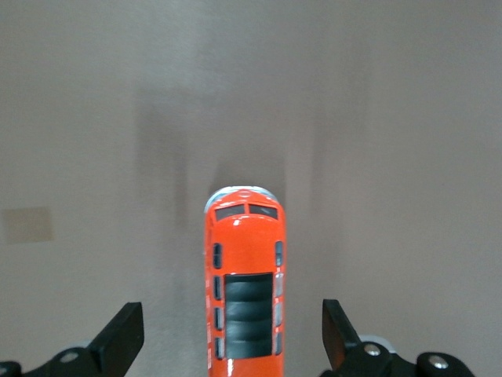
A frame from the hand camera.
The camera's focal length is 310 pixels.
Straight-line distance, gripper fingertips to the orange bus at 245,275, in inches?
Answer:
0.7
